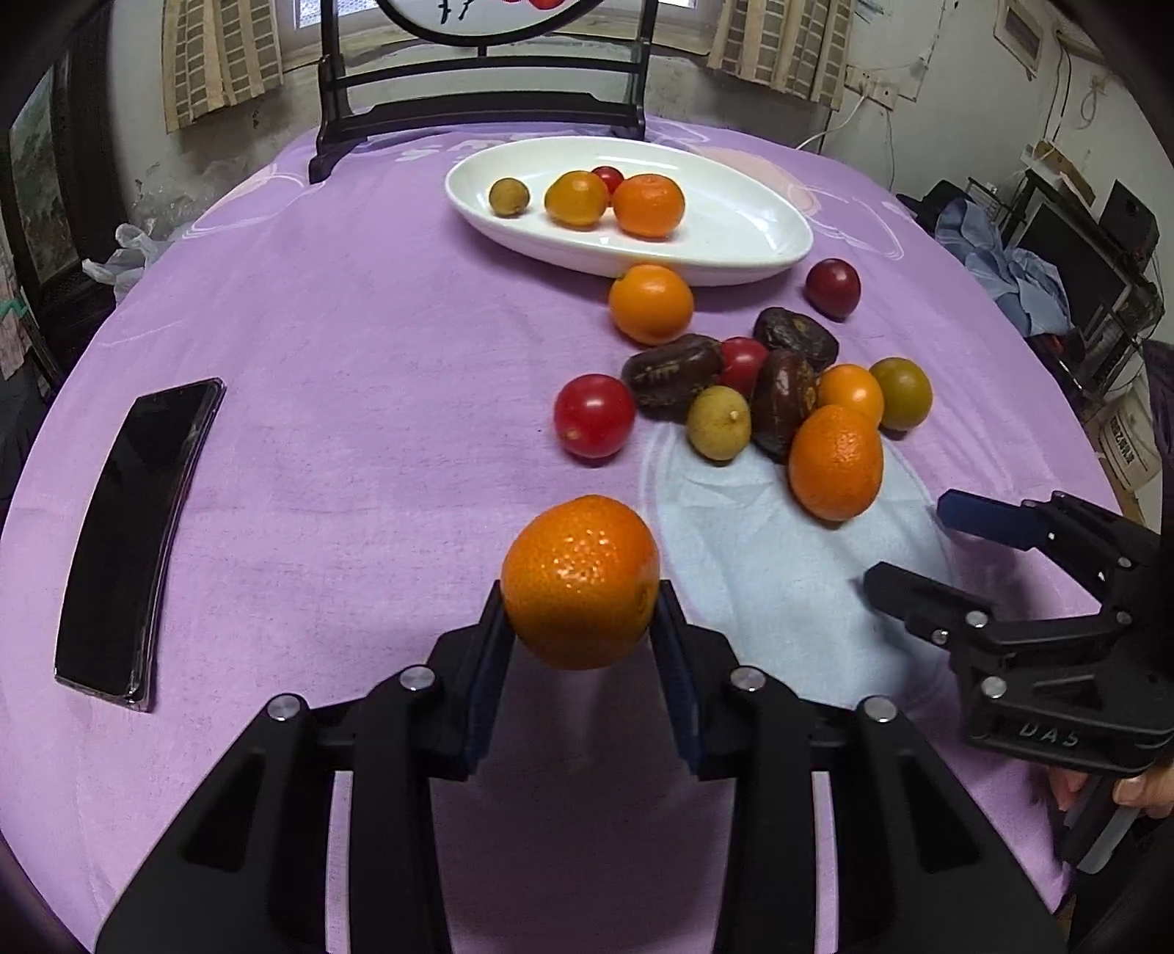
When the mandarin and the white dish are compared by distance to the camera, the closer is the mandarin.
From the image, the width of the mandarin is estimated at 38 millimetres.
The photo places the purple tablecloth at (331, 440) at a depth of 160 millimetres.
